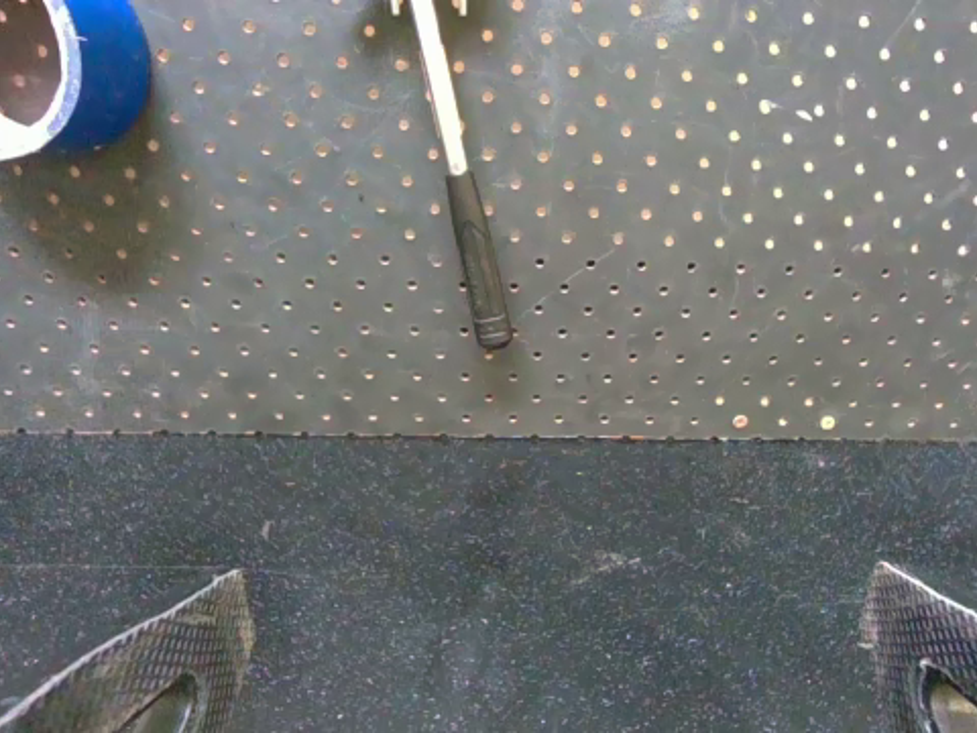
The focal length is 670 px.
Euclidean distance to the blue tape roll at [23, 74] from fingertips (centimeters): 34.2
measured fingertip distance to the hammer at [461, 174] (centimeters): 24.5
